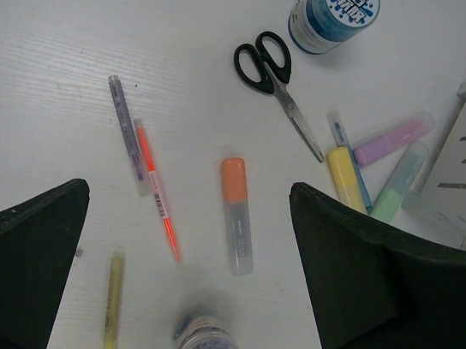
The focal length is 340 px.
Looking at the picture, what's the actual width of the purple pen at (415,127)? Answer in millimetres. 25 mm
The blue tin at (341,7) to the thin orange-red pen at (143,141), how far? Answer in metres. 0.231 m
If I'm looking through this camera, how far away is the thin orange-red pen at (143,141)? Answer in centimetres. 33.4 cm
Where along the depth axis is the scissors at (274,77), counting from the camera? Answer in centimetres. 36.7 cm
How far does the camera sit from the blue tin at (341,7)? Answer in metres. 0.317 m
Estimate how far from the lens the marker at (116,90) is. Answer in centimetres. 32.8 cm
